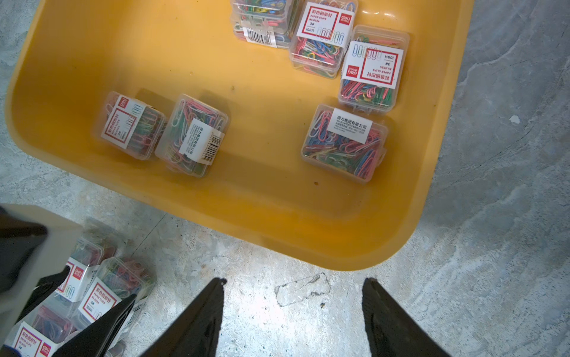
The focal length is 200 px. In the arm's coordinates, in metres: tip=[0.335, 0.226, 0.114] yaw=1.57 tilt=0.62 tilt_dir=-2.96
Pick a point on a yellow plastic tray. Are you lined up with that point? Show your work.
Yellow plastic tray: pixel (151, 50)
Going straight down, the gripper lands at: (304, 246)
Offset right in the image: about -0.185 m
Offset up in the image: about 0.209 m
Image right, in the arm's axes = (cos(yaw), sin(yaw)) = (cos(1.57), sin(1.57)) = (0.001, 1.000)
Image up, in the arm's axes = (-sin(yaw), cos(yaw)) = (-1.000, 0.001)
Move = offset right * image right + offset up * image up = -0.185 * (0.001, 1.000) + 0.209 * (-1.000, 0.001) = (-0.209, -0.185) m
New position = tip + move = (0.335, 0.226) + (-0.209, -0.185) = (0.126, 0.041) m
Distance to move = sqrt((-0.209)^2 + (-0.185)^2) = 0.279 m
Lined up (within 0.02 m)? 0.279 >= 0.02, so no
